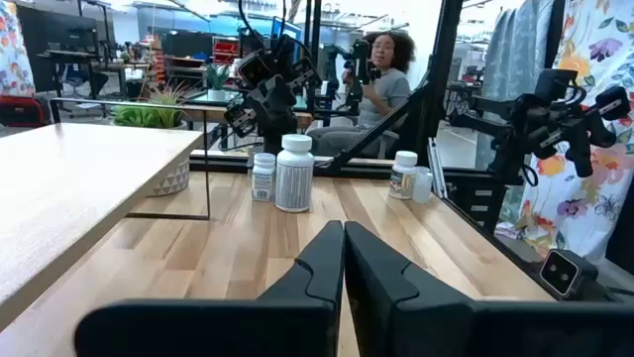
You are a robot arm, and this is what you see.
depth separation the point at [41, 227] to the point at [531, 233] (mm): 2247
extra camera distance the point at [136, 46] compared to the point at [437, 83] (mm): 3847
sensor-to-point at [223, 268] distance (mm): 415
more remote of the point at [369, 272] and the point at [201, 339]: point at [369, 272]
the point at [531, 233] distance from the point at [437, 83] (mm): 2272
